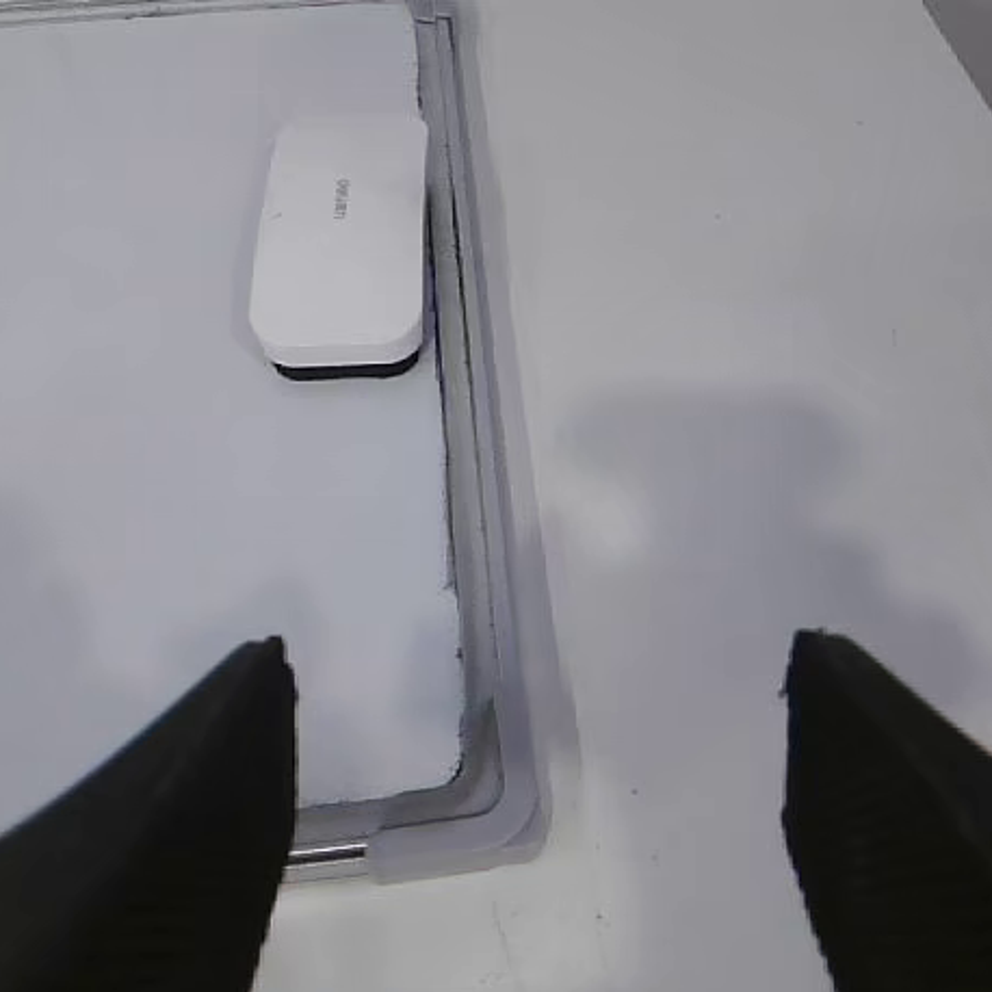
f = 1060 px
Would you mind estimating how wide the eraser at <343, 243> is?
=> 6.2 centimetres or so.
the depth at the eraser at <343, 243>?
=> Around 39.0 centimetres.
